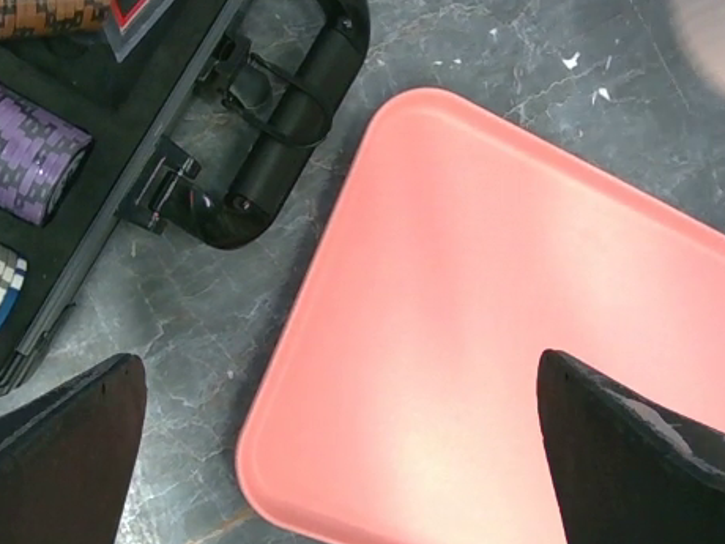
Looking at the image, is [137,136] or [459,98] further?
[459,98]

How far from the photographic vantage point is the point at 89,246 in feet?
0.836

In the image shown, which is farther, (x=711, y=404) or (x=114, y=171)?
(x=711, y=404)

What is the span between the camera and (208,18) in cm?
26.8

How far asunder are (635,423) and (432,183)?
0.815ft

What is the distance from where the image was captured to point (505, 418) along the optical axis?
0.349 meters

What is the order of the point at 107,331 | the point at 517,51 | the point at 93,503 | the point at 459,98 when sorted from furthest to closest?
the point at 517,51, the point at 459,98, the point at 107,331, the point at 93,503

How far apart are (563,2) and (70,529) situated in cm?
35.4

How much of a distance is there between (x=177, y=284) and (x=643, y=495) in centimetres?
24.9

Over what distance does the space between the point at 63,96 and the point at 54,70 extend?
0.048 ft

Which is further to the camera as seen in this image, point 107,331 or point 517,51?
point 517,51

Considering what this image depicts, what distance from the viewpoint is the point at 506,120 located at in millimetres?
356

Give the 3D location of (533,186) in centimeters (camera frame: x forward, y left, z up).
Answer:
(35.6, -8.8, 4.4)

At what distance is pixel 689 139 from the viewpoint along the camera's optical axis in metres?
0.384

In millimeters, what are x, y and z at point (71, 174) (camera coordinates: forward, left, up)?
(254, 110, 37)

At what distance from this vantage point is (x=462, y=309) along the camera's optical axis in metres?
0.344

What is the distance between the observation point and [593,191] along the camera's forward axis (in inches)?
14.33

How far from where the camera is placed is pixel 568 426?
130mm

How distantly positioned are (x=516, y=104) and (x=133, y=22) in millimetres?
194

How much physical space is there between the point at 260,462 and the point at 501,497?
0.125 m

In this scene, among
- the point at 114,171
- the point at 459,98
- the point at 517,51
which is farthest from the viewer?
the point at 517,51

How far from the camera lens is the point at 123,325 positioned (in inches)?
12.00

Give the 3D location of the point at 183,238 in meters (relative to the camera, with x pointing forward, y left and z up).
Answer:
(0.313, 0.083, 0.015)
